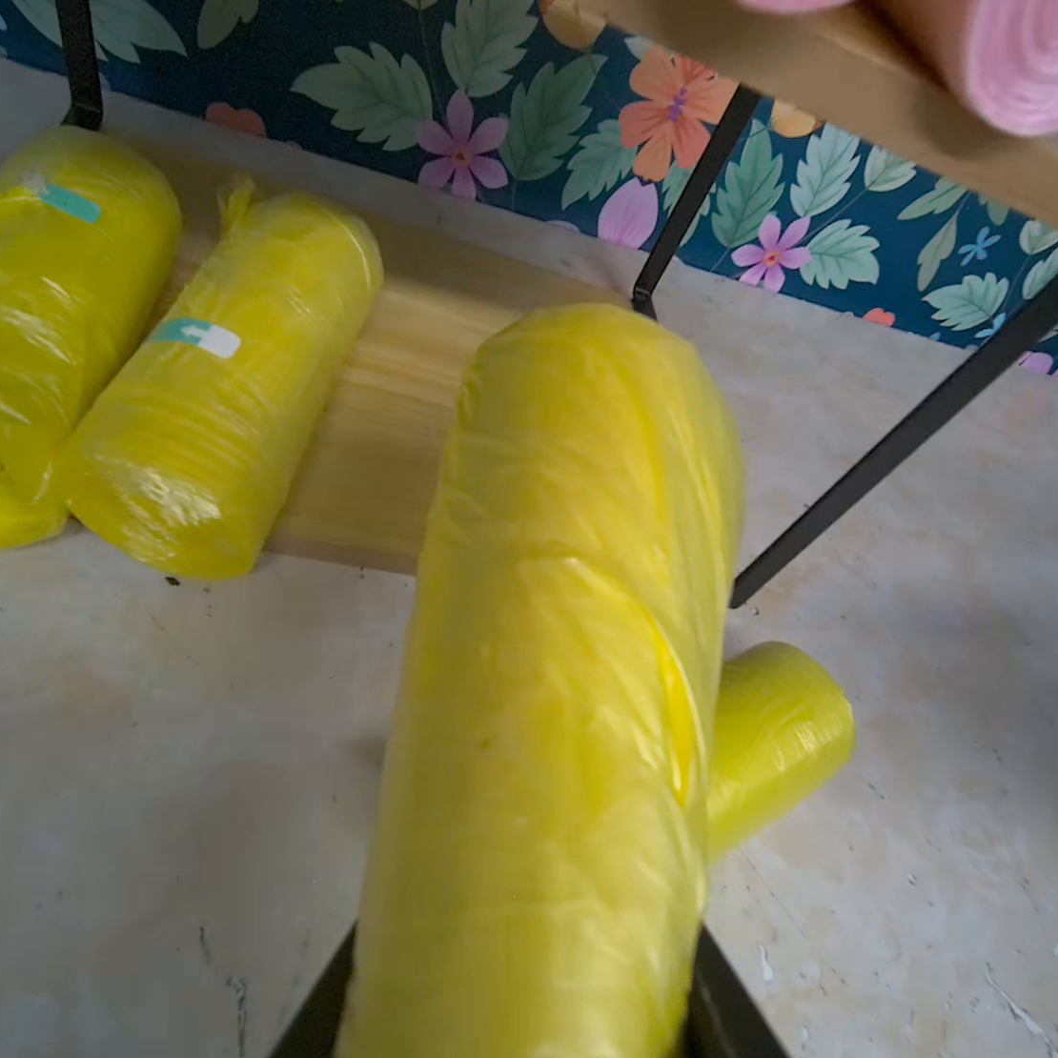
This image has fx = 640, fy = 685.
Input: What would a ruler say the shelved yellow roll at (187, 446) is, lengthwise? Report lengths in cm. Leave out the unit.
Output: 13.7
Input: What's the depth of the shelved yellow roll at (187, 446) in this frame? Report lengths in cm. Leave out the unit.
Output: 16.8
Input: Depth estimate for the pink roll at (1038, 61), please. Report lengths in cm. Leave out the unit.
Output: 11.2
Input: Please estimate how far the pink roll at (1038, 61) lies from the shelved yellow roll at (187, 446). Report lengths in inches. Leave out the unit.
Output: 7.7
